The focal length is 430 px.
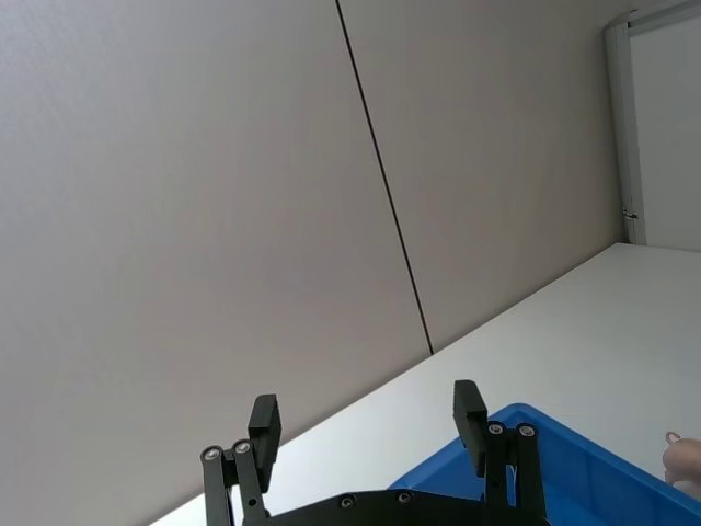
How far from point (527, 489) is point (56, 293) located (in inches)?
16.61

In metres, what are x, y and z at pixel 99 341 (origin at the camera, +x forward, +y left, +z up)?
(0.417, 0.247, -0.083)

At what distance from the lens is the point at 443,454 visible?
1.103 ft

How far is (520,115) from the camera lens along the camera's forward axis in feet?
2.059

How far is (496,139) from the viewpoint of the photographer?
61.5 cm

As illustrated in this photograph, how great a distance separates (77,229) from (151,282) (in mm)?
82

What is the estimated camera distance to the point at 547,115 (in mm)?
651

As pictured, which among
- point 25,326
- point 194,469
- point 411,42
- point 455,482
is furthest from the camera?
point 411,42

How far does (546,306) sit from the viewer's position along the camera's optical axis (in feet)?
2.083

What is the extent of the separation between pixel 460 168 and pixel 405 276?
16.9cm

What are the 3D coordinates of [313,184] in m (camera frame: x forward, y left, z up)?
(0.501, 0.045, 0.083)

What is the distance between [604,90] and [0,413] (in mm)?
893

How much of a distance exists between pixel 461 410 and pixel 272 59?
420 millimetres

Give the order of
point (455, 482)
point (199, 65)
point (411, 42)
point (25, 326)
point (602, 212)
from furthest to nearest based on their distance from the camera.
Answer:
point (602, 212) > point (411, 42) > point (199, 65) > point (25, 326) > point (455, 482)

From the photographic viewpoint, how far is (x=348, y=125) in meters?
0.511

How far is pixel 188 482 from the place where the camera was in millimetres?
471

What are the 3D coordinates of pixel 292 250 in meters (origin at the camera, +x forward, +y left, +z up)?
(0.499, 0.068, 0.007)

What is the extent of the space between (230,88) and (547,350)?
1.578 ft

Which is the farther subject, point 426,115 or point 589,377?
point 426,115

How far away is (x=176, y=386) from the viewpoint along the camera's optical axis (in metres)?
0.456

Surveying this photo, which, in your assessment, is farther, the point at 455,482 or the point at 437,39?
the point at 437,39

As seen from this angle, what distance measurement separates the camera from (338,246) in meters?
0.525

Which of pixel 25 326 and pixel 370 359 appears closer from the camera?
pixel 25 326
